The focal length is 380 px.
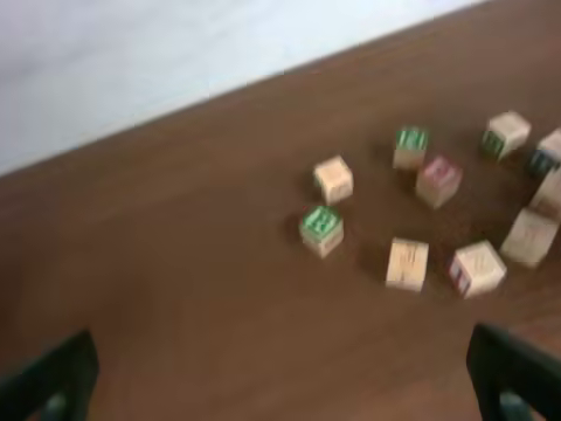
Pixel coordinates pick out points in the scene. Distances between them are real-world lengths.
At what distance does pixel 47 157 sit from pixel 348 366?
0.489m

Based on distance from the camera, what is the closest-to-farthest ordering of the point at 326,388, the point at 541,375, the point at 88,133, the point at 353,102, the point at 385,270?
the point at 541,375 < the point at 326,388 < the point at 385,270 < the point at 353,102 < the point at 88,133

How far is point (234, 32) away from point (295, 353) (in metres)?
0.388

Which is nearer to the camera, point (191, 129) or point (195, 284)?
point (195, 284)

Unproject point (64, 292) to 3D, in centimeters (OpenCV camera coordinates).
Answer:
(-23.2, 8.9, 40.7)

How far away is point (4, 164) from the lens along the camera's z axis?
522mm

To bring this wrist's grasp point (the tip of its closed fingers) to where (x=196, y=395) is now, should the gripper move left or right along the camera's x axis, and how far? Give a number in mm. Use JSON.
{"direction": "left", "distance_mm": 72}

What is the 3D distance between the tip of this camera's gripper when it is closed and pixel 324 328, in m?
0.256

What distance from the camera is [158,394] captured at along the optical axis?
0.332m

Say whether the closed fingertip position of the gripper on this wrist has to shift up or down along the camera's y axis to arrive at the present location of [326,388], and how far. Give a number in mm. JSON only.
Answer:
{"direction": "down", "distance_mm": 113}

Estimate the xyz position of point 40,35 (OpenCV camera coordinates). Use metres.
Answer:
(-0.263, -0.191, 0.415)

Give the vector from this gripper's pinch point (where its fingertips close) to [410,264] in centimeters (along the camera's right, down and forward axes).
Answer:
(11.1, 1.3, 22.8)

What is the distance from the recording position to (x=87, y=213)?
465 mm

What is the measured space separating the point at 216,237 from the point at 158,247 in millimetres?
67

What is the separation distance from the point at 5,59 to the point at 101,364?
0.349 m

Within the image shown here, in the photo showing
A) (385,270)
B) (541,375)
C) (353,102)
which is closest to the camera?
(541,375)

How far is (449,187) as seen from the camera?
0.371 metres

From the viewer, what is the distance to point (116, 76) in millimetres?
477

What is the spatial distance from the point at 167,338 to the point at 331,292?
0.526 feet

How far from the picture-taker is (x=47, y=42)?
423 millimetres

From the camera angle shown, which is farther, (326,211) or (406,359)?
(326,211)

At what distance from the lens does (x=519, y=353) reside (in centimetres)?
7.6

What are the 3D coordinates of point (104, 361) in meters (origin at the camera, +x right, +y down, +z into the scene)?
(-0.166, 0.143, 0.357)

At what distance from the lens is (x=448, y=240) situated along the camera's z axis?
1.188 feet

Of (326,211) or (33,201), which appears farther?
(33,201)

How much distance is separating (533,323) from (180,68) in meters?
0.478

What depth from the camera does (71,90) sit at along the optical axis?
1.555 ft
